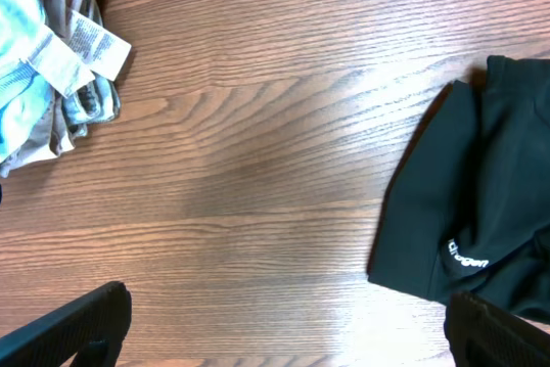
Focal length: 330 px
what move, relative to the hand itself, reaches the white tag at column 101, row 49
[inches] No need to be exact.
6 inches left, 2 inches up and 9 inches forward.

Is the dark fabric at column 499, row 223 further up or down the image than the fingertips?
The dark fabric at column 499, row 223 is further up in the image.

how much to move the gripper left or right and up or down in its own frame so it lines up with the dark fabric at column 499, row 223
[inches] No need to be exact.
You'd move 7 inches right and 3 inches down.

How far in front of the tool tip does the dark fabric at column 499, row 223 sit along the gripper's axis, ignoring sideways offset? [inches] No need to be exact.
Something like 6 inches.

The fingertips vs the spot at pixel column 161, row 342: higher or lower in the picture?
In the picture, the fingertips appear higher than the spot at pixel column 161, row 342.

